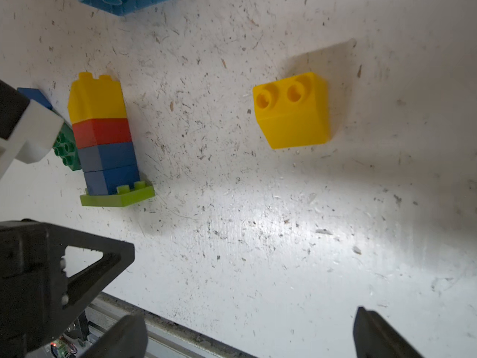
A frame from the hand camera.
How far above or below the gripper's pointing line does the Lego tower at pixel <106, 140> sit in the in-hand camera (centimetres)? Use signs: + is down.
-3.0
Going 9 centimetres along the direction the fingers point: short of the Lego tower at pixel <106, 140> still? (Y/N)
Y
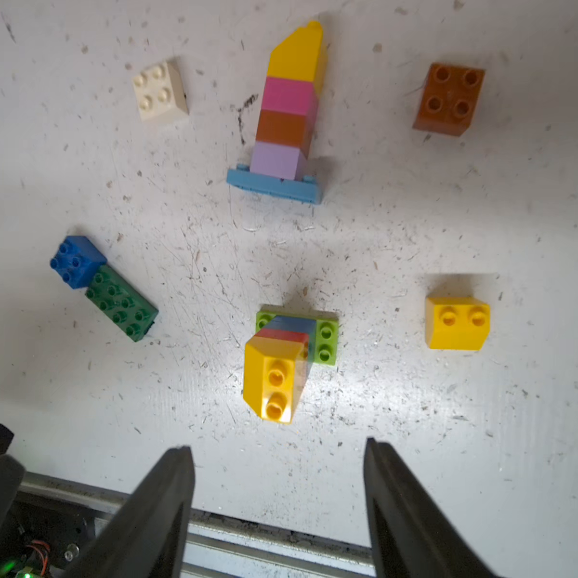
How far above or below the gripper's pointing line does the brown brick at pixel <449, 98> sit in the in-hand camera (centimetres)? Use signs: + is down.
-9.3
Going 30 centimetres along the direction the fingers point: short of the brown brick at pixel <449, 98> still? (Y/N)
N
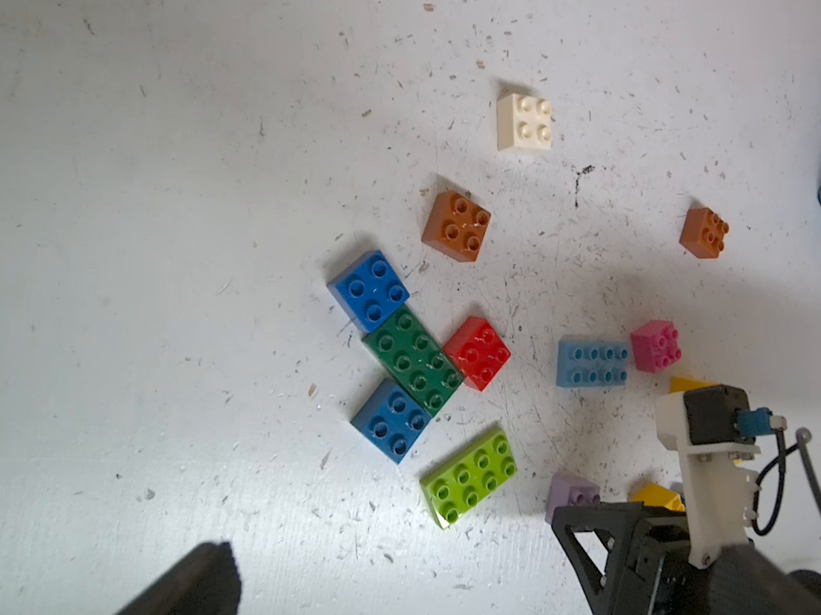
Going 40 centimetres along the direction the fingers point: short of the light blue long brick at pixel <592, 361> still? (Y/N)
N
